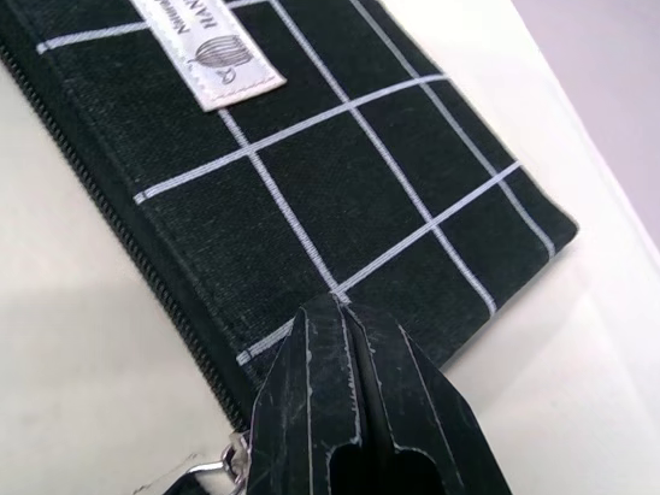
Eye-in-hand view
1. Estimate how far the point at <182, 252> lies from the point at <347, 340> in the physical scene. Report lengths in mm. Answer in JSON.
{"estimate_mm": 42}
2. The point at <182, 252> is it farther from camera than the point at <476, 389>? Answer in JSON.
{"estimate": false}
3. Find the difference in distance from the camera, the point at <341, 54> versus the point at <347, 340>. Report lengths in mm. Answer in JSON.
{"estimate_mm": 68}
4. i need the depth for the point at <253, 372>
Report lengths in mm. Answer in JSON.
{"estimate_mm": 94}
